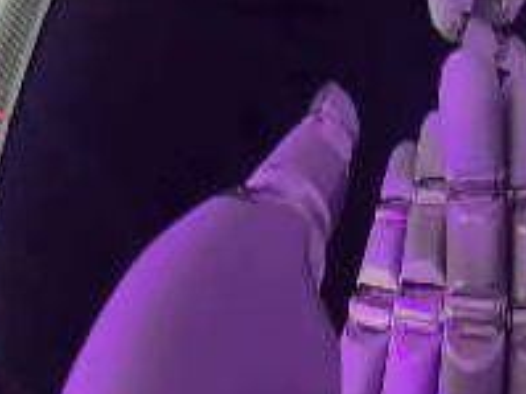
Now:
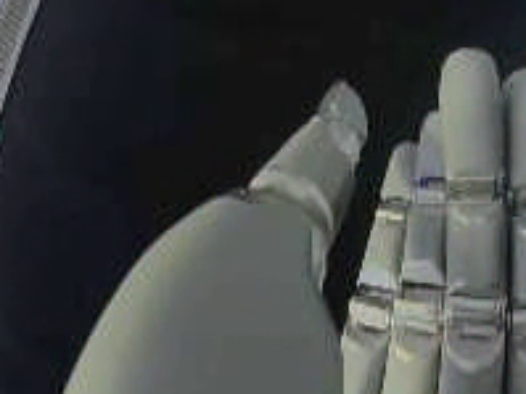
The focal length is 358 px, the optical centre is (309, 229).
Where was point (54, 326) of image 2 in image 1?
[70, 311]
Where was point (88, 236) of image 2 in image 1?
[105, 222]
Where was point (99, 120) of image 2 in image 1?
[116, 107]
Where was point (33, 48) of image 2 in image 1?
[48, 35]
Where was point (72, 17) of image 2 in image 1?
[88, 4]
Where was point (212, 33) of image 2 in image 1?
[230, 22]
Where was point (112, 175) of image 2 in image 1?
[129, 162]
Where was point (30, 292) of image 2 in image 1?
[46, 277]
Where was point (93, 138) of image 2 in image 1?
[110, 125]
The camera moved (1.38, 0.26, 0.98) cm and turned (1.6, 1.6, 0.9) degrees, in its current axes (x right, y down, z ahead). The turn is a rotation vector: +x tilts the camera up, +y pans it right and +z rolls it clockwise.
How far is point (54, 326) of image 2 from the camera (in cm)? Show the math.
In image 1: (70, 311)
Lens distortion: too large to triangulate
Estimated depth: about 78.6 cm
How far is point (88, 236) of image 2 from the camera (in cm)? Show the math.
In image 1: (105, 222)
Lens distortion: too large to triangulate
Estimated depth: about 80.2 cm
